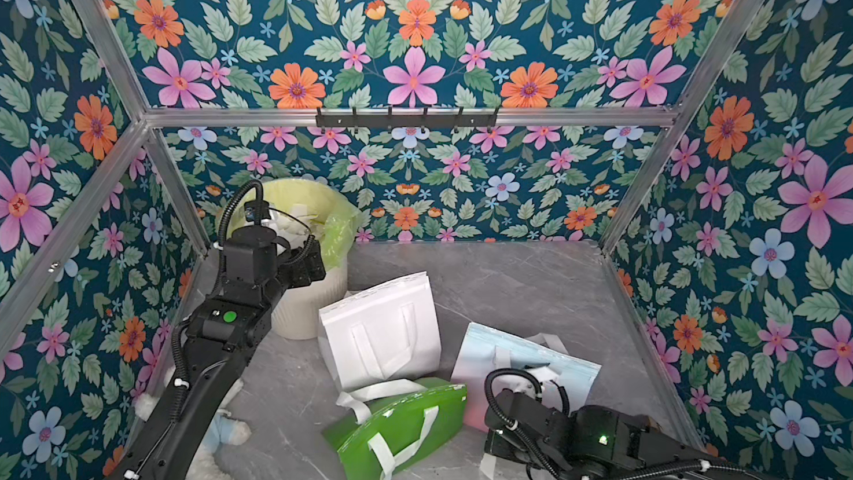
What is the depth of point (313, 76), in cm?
89.1
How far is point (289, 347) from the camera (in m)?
1.02
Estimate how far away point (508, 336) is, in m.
0.76
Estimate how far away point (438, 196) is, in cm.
114.4
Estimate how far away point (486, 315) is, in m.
1.09
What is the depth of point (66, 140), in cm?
75.6
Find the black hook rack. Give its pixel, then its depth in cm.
(354, 121), 93.5 cm
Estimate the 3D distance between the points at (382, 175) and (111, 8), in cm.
63.4
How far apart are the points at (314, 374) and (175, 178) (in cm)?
60.8
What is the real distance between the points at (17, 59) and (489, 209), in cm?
101.5
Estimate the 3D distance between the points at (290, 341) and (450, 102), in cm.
66.6
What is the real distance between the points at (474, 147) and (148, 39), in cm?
72.8
